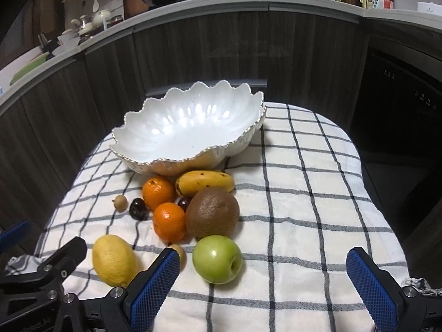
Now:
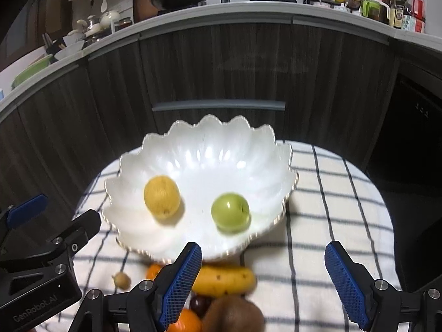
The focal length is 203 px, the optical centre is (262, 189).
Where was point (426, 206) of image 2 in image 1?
[401, 159]
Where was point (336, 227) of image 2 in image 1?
[305, 153]
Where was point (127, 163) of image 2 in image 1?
[130, 118]
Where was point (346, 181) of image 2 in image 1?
[315, 125]
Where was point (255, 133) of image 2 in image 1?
[236, 90]
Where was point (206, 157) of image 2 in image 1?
[196, 112]
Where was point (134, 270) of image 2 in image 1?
[132, 194]
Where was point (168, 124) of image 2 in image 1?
hidden
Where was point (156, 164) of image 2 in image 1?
[154, 120]
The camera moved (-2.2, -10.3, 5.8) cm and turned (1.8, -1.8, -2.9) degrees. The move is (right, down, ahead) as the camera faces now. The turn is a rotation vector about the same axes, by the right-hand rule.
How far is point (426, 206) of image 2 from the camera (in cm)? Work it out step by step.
In image 1: (401, 159)
Lens distortion: too large to triangulate
Depth ≈ 43.0 cm
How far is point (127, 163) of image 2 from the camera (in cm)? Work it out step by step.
In image 1: (130, 118)
Lens distortion: too large to triangulate
Depth ≈ 28.8 cm
